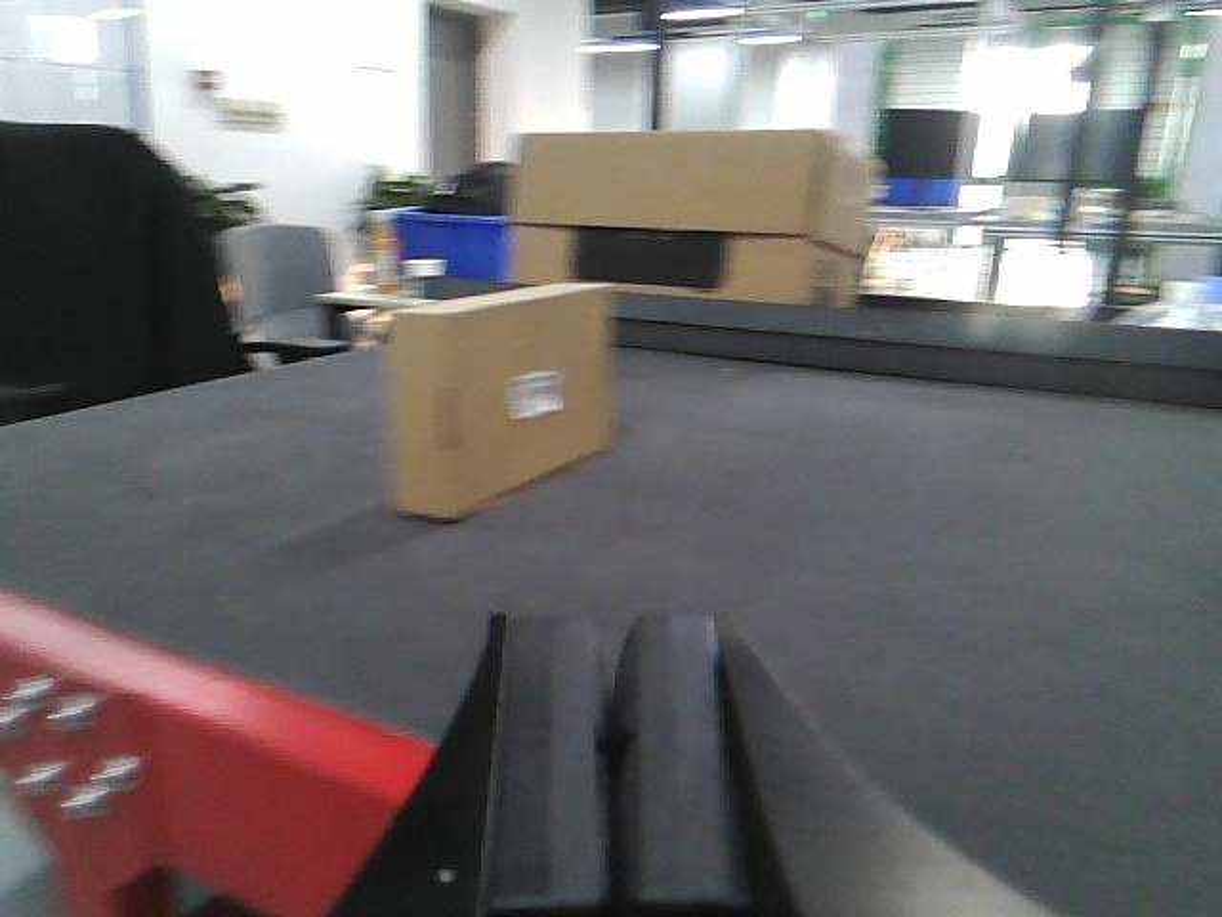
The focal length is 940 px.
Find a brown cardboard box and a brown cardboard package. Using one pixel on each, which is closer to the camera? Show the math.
Brown cardboard box: at (499, 377), depth ≈ 66.3 cm
Brown cardboard package: at (760, 209), depth ≈ 117.2 cm
Comparison: 66.3 < 117.2
Answer: brown cardboard box
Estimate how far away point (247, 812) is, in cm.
38.2
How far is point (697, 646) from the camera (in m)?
0.105
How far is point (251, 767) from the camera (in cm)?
39.0
